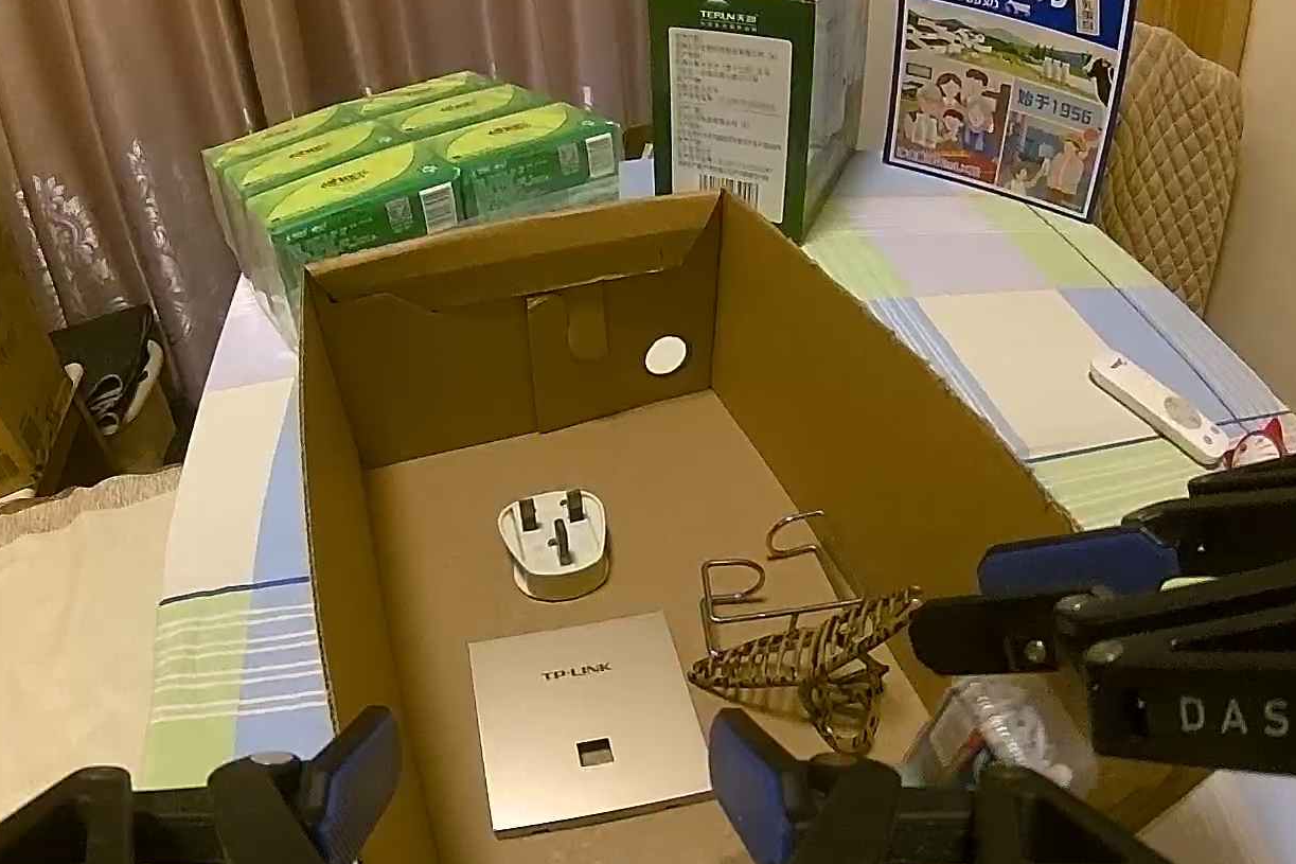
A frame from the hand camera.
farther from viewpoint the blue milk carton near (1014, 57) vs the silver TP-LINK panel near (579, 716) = the blue milk carton
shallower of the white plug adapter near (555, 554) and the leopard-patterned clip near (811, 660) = the leopard-patterned clip
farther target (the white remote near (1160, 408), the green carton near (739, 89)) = the green carton
